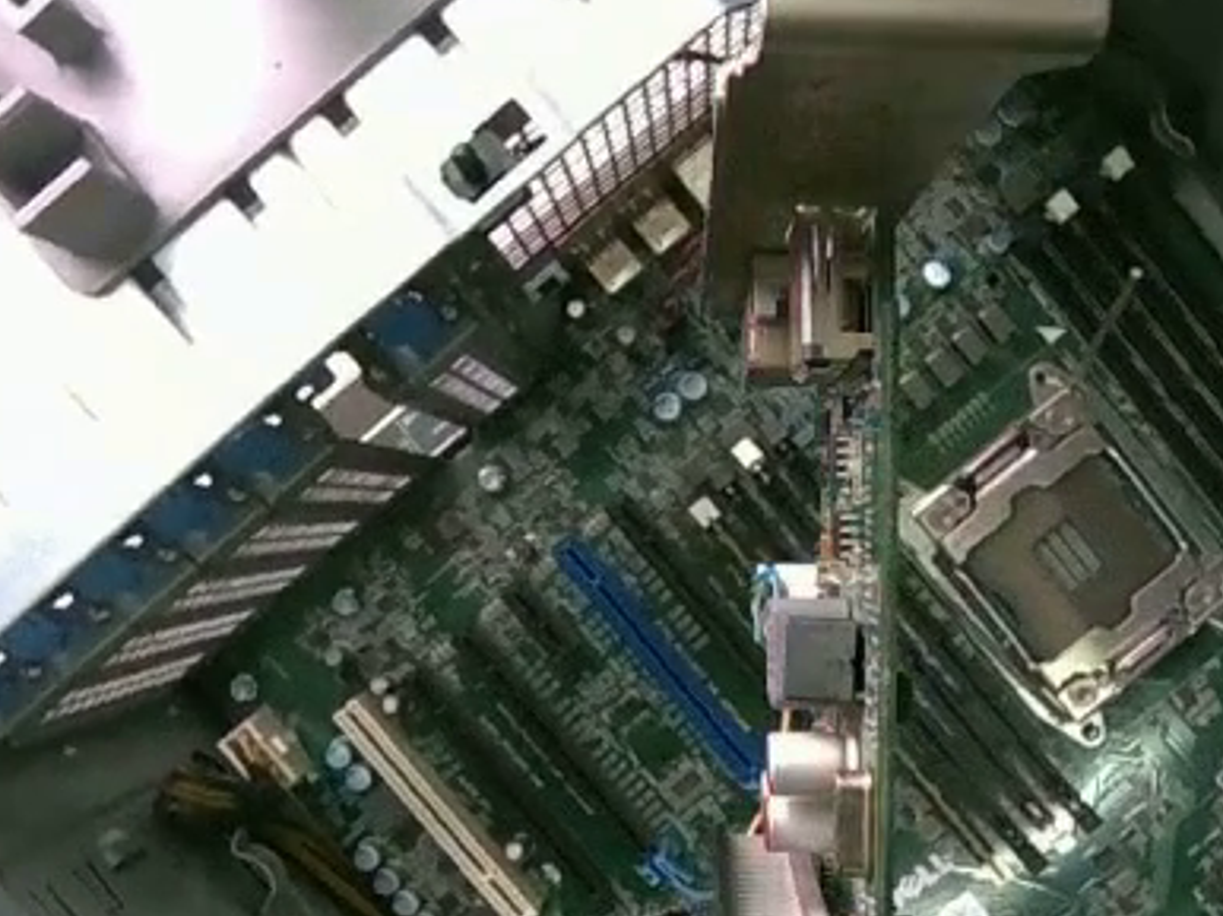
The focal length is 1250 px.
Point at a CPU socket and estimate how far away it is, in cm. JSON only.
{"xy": [1053, 537], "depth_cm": 38.0}
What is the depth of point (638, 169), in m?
0.337
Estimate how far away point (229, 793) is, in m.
0.321
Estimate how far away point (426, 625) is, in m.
0.383
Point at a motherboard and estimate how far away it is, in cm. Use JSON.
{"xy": [1180, 727], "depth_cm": 38.6}
